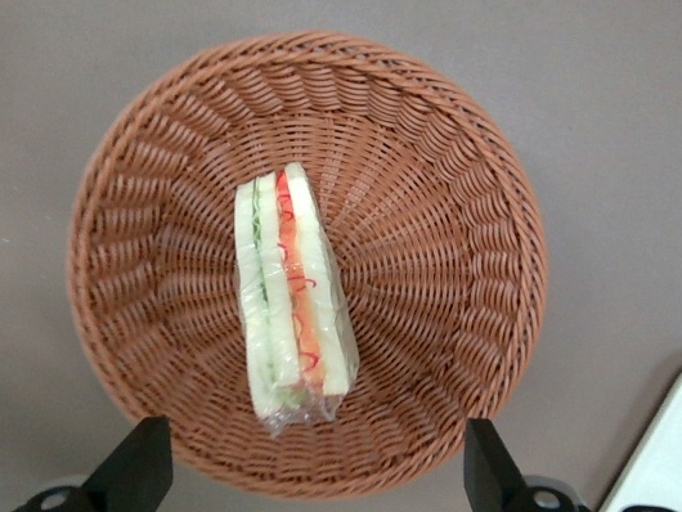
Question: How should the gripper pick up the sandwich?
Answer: Grip it gently across its narrow sides so the soft bread isn't crushed.

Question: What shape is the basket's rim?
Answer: Round, like a circle

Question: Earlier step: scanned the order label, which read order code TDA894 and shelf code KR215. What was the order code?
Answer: The order code was TDA894.

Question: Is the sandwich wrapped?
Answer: Yes, in clear plastic

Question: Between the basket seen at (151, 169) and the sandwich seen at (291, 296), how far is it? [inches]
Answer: ~5.2 inches

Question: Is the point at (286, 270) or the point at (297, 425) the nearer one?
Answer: the point at (286, 270)

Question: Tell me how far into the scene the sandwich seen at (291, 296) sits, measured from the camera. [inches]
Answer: ~10.3 inches

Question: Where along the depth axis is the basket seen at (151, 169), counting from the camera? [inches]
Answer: ~12.5 inches

